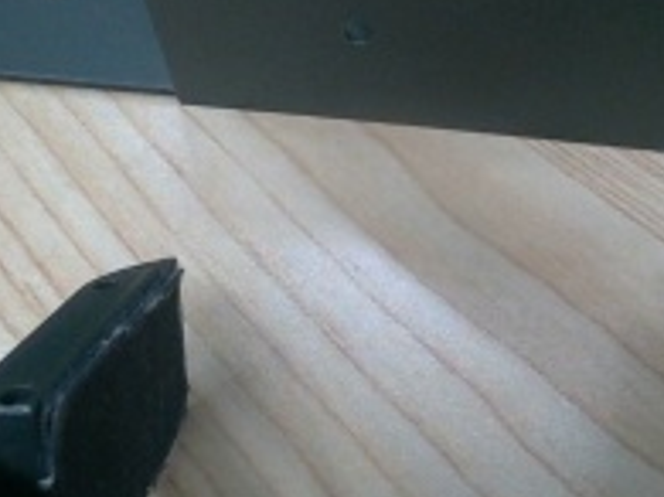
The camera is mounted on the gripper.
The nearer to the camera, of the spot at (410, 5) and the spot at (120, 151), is the spot at (410, 5).
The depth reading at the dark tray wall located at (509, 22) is 105 millimetres.
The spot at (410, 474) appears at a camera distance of 98 millimetres.
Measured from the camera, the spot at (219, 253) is 117 millimetres away.
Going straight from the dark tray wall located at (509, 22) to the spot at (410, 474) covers 65 millimetres.
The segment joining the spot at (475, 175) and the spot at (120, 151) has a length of 60 millimetres.
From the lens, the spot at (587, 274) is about 111 millimetres away.
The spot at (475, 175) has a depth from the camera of 122 millimetres.
